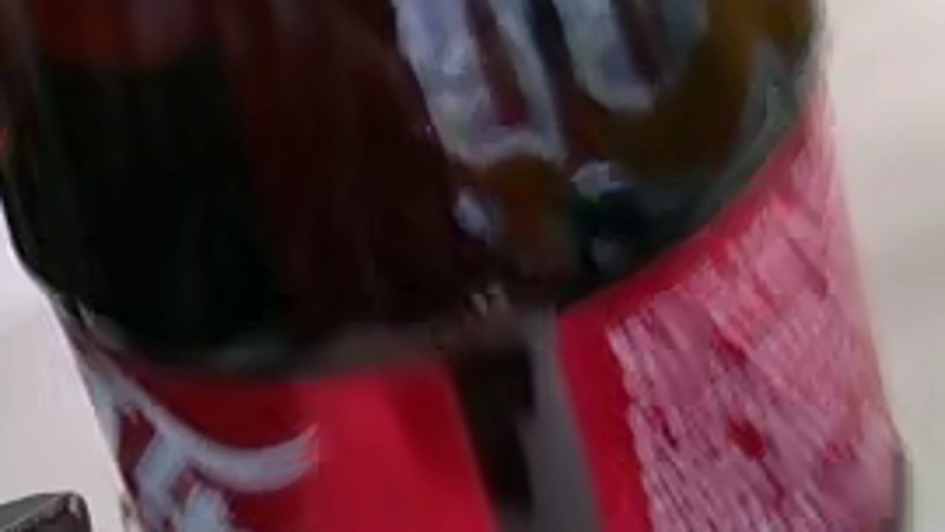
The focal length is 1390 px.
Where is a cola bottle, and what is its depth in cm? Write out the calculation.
Position in the image: (432, 477)
Opposite edges: (103, 420), (860, 280)
Size in pixels = √((860 − 103)² + (420 − 280)²) = 770 px
Actual size ≈ 4.6 cm
Distance from the camera = focal length × actual size ÷ size in pixels = 1390 × 4.6 ÷ 770 = 8.3 cm
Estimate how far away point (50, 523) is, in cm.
9.7
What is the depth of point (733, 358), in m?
0.077
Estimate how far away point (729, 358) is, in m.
0.076
